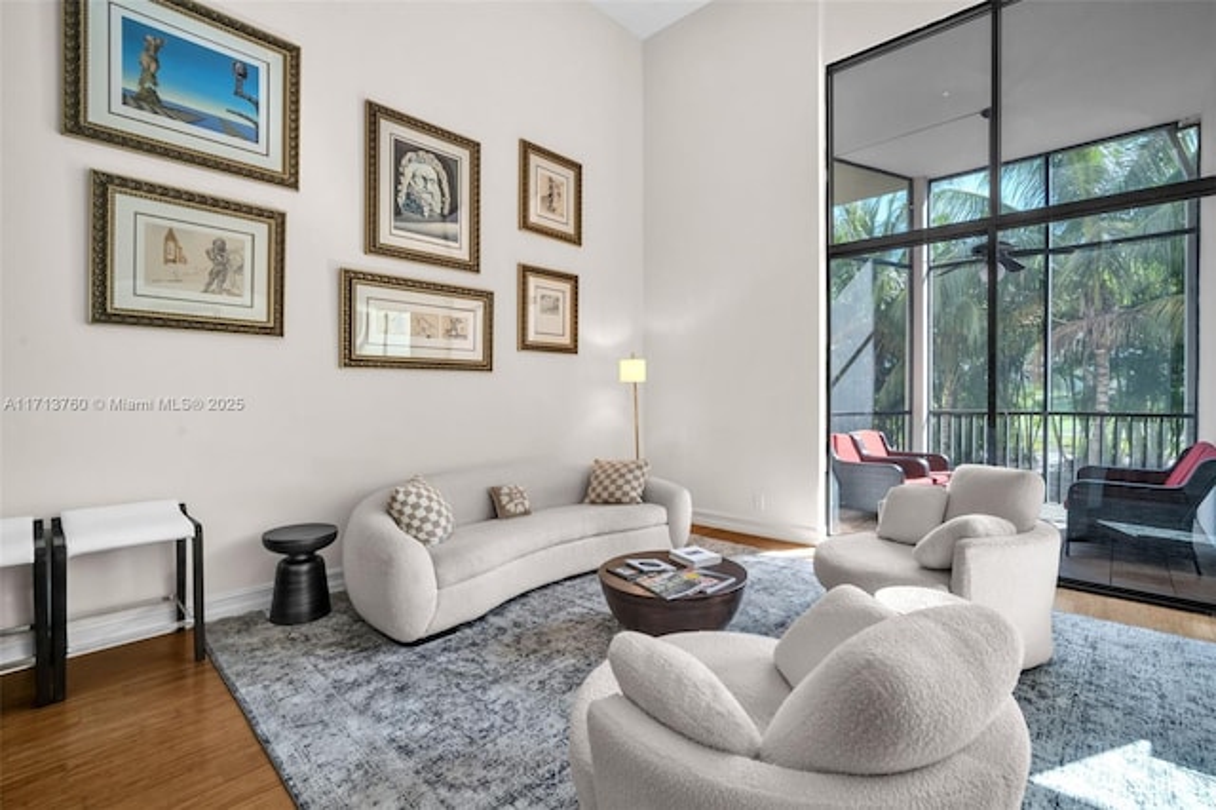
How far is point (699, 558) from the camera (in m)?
3.074
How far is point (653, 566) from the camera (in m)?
2.965
